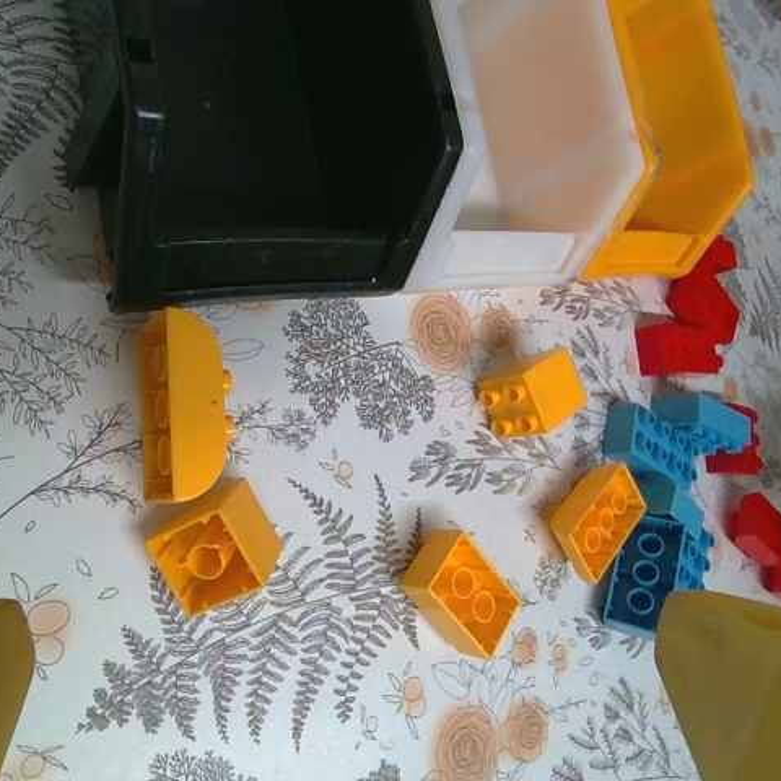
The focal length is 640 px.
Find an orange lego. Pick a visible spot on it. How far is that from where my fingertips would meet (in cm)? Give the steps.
Where the fingertips would meet: at (344, 623), depth: about 9.4 cm
Orange lego: at (466, 601), depth: about 27.3 cm
Ahead = object depth - fingertip depth = 27.3 - 9.4 = 17.9 cm
Right of the fingertips: about 5.6 cm
Down from the fingertips: about 5.6 cm
Straight-line distance = sqrt(ahead^2 + right^2 + down^2) = sqrt(17.9^2 + 5.6^2 + 5.6^2) = 19.6 cm
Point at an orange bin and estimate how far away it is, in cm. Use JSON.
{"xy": [705, 179], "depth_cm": 38.0}
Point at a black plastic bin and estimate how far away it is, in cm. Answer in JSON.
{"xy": [267, 145], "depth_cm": 27.3}
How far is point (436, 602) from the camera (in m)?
0.26
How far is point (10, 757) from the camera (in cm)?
19.0
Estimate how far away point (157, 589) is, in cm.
22.2
